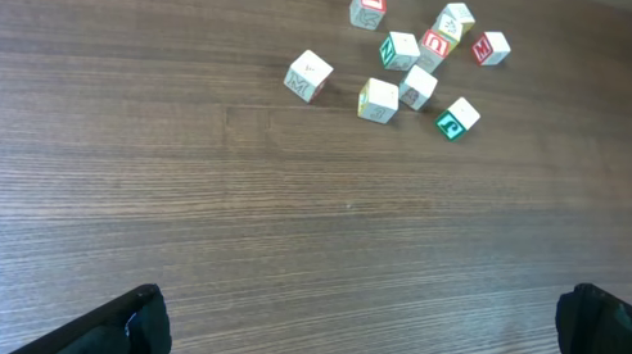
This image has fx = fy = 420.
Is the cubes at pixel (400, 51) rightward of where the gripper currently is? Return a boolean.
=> true
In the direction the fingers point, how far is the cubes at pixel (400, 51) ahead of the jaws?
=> 36.6 cm
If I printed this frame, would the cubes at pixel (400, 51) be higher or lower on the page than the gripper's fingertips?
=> higher
